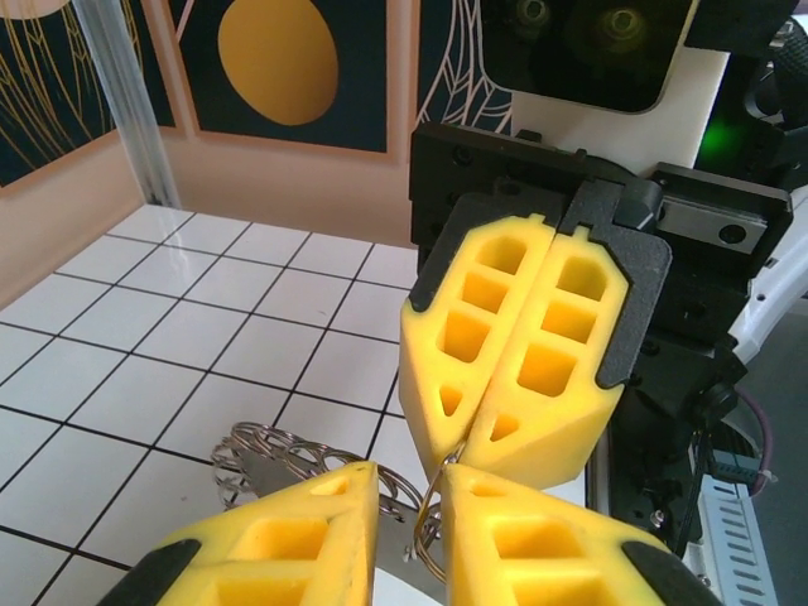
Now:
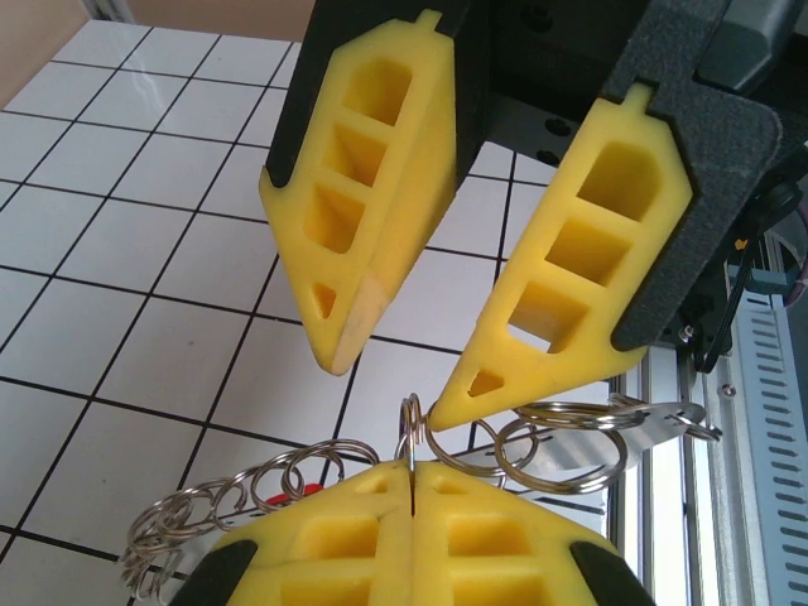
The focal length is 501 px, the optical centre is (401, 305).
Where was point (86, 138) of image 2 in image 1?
[122, 300]
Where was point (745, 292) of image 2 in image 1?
[710, 476]
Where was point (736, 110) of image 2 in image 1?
moved
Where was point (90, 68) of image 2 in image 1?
[136, 242]
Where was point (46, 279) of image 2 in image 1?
[57, 426]
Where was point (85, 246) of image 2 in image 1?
[100, 397]
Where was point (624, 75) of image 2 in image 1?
moved
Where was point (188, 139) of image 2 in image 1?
[211, 307]
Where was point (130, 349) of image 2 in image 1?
[123, 501]
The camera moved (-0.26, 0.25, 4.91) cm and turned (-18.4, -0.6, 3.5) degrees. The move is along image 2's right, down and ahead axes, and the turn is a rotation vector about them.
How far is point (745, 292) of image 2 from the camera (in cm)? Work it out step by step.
Match in image 1: (710, 476)
Lens distortion: small
Without the rotation = (710, 476) rotated by (18.4, 0.6, -3.5) degrees = (707, 291)
Parallax in x = 707 − 745 = -38 px
Pixels from centre = 707 − 401 = 306 px
Depth = (focal length × move right − pixels from centre × move ahead) / parallax = (501 × (-0.26) − 306 × 4.91) / (-38) = (-130.26 − 1502.46) / (-38) = -1632.72 / (-38) = 43.0 cm
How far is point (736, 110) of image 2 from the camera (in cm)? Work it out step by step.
Match in image 1: it moved, so can't triangulate
Estimated depth ≈ 7.2 cm
